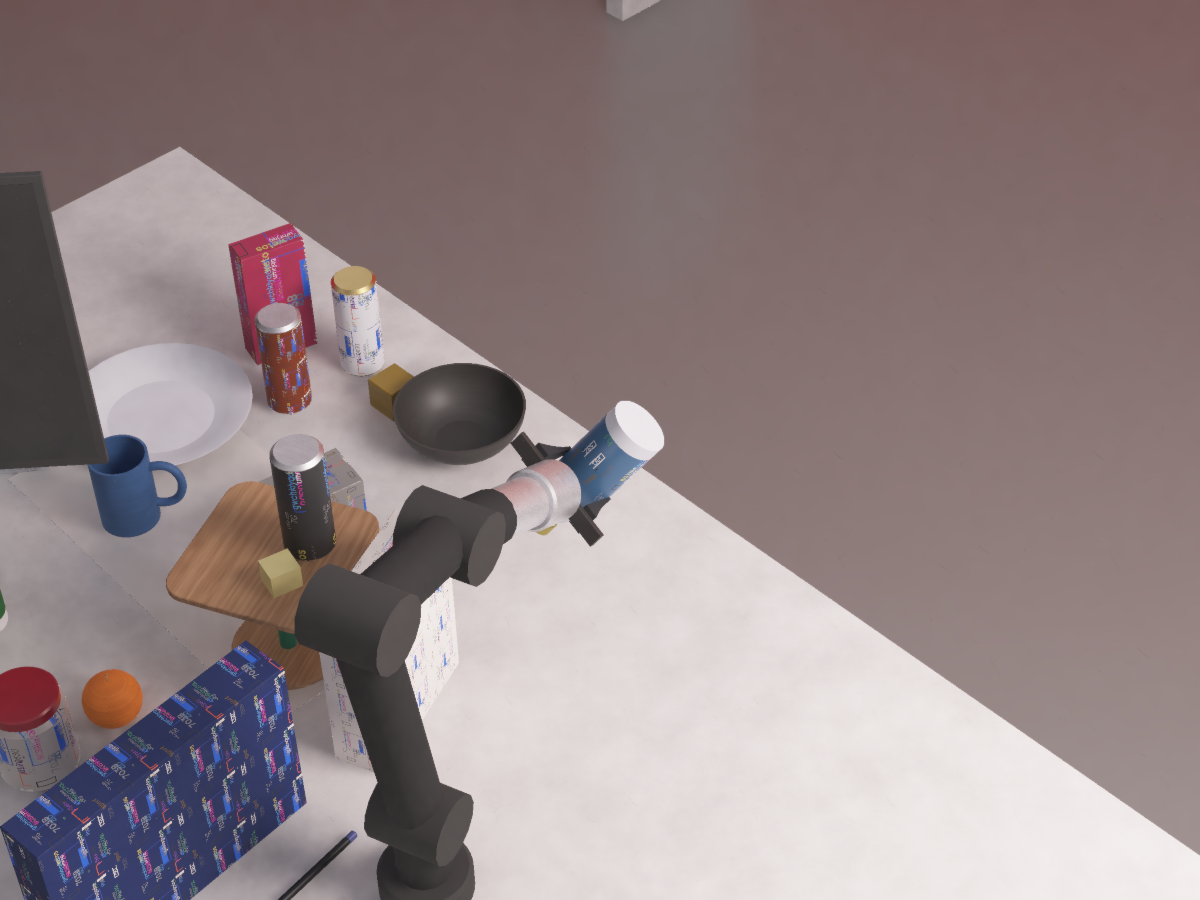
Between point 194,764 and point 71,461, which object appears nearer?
point 194,764

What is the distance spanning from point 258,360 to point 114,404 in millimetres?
179

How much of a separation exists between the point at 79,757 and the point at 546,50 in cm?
250.2

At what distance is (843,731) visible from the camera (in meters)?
2.180

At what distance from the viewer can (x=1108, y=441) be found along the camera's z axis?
349.9cm

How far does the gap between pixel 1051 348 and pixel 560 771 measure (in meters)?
1.795

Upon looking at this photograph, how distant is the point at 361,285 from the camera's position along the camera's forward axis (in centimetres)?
249.7

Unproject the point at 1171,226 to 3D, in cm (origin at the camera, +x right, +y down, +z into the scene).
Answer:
(104.5, -40.8, 391.1)

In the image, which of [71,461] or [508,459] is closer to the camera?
[71,461]

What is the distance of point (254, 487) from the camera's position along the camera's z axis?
2.236 meters

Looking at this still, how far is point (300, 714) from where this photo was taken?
86.77 inches

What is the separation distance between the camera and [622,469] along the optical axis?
2.057 m

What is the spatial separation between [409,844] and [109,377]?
2.853 feet

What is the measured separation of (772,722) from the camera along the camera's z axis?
2.190 m

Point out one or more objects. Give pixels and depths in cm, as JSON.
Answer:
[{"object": "jar", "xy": [35, 730], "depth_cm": 207.5}, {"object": "bottle", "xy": [612, 452], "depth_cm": 204.7}]

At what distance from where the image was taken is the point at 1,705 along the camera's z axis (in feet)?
6.813

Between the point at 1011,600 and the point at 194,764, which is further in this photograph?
the point at 1011,600

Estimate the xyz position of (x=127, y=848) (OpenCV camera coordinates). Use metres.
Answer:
(-0.424, 0.358, 1.922)
